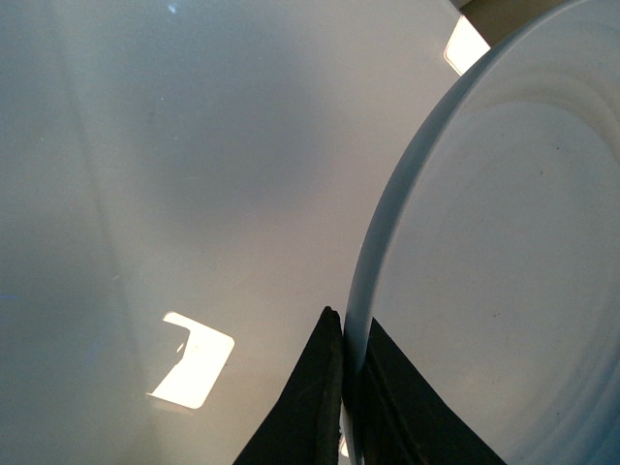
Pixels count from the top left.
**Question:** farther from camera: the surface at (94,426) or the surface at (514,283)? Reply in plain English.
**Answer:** The surface at (94,426), it's more distant.

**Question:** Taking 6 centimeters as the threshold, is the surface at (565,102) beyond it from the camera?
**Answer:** Yes

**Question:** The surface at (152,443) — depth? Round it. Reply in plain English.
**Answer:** It's about 33 centimeters away.

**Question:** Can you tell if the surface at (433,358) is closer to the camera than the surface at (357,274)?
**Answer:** No

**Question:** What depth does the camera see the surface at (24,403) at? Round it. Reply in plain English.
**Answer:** 29 centimeters.

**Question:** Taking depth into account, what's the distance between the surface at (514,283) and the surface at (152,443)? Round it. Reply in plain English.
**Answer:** Looks like 32 centimeters.

